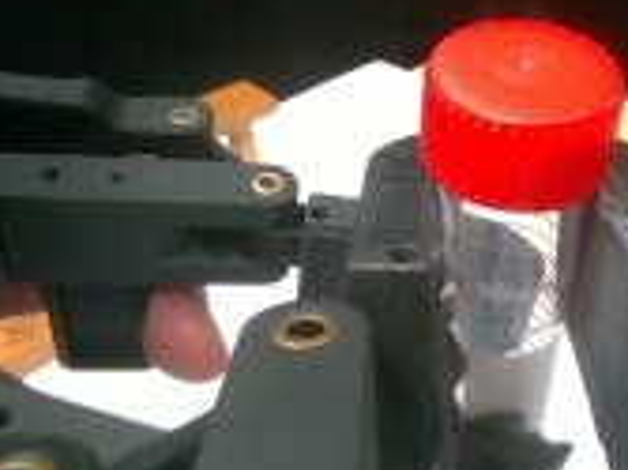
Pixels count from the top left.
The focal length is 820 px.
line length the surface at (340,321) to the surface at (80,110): 94 mm
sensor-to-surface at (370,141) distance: 553 mm
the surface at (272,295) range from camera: 429 mm
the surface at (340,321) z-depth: 69 mm
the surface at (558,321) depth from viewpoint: 91 mm
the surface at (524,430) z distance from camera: 95 mm
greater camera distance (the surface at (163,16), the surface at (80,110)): The surface at (163,16)
